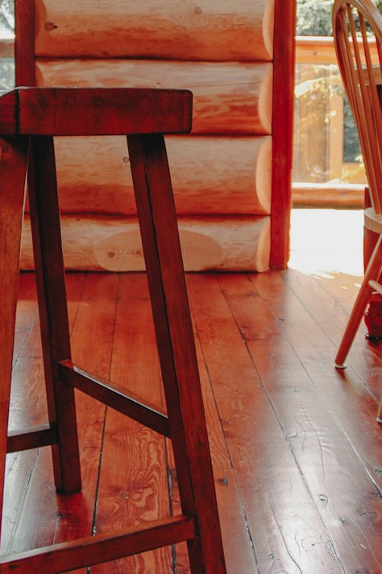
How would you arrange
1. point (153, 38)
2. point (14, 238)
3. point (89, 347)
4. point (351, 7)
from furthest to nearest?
point (153, 38)
point (89, 347)
point (351, 7)
point (14, 238)

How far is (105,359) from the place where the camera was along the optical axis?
2535 mm

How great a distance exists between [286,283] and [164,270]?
2.42 meters

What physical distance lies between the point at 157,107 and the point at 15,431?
2.32ft

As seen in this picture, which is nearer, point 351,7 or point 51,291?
point 51,291

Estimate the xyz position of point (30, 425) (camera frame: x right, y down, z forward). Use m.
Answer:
(-0.38, 0.33, 2.07)

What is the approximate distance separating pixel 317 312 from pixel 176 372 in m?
1.95

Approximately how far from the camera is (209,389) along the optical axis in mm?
2326

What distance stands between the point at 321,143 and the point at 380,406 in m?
3.44

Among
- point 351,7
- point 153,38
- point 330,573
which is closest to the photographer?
point 330,573

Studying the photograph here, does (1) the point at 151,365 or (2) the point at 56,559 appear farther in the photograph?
(1) the point at 151,365

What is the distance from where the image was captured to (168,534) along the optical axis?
1308 mm

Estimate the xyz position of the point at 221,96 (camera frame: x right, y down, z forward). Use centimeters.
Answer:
(13, -81, 367)

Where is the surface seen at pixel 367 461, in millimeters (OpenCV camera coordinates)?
(369, 366, 1904)

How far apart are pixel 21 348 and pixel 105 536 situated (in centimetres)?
145

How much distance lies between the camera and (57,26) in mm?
3589

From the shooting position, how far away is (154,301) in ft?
4.21

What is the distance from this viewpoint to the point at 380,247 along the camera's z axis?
242 cm

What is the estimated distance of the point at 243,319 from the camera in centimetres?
305

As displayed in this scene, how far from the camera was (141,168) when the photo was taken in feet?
4.03

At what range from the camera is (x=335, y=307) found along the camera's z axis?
10.6 ft

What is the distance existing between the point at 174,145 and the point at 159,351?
245 cm

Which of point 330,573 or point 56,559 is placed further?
point 330,573
